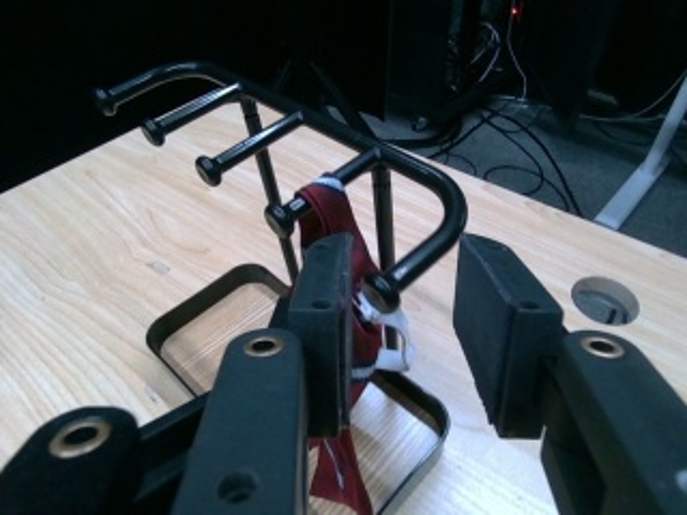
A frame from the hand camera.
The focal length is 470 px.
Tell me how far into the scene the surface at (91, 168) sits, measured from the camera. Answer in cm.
53.5cm

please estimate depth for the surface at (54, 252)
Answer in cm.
43.8cm

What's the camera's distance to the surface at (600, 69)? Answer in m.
1.749m

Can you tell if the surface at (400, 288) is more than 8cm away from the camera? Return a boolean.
true

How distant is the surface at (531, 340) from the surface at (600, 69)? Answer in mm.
2070mm

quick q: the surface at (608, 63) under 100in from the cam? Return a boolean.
true

